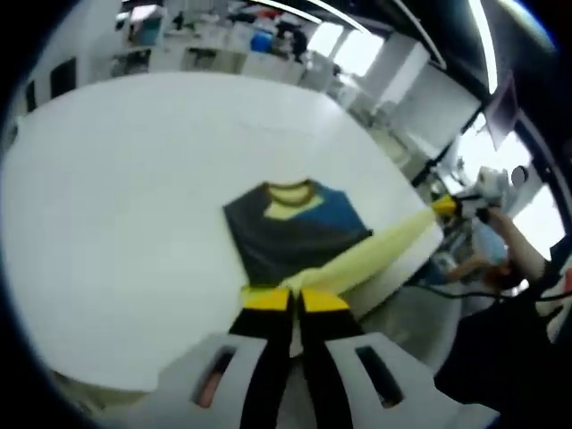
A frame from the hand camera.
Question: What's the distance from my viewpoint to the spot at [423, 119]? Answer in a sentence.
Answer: Its depth is about 11.3 feet.

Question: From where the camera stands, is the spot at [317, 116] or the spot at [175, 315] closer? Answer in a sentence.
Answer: The spot at [175, 315] is nearer.

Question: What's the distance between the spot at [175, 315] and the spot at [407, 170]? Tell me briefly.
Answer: 8.8 feet

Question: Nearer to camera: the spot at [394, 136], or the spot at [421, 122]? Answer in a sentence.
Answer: The spot at [421, 122] is nearer.

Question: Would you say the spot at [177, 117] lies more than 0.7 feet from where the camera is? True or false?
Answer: True

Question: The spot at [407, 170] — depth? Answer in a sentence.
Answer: It's about 7.1 feet away.

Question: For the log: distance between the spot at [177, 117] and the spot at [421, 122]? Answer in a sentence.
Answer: That's roughly 16.4 feet.

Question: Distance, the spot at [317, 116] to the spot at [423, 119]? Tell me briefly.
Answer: roughly 14.4 feet

